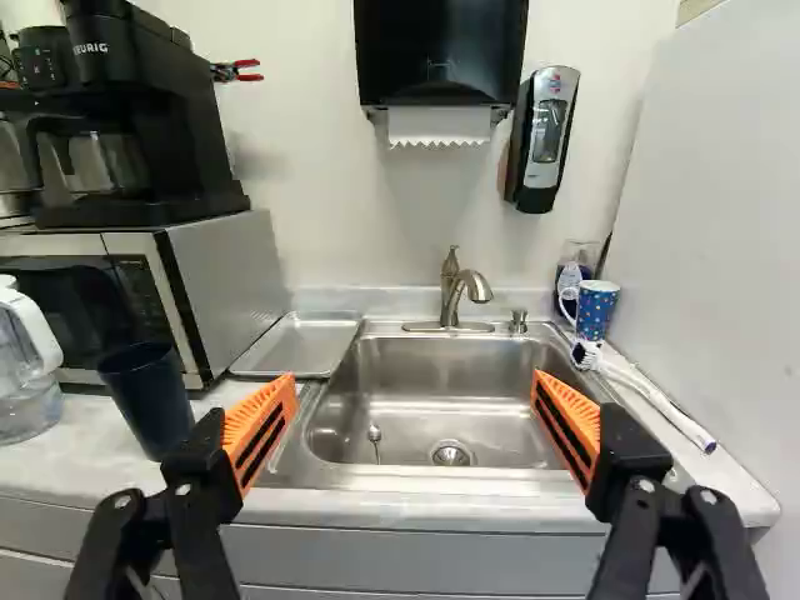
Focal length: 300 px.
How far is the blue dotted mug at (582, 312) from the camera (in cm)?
75.8
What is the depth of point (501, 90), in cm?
53.4
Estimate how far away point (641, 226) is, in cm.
66.5
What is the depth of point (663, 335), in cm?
59.8
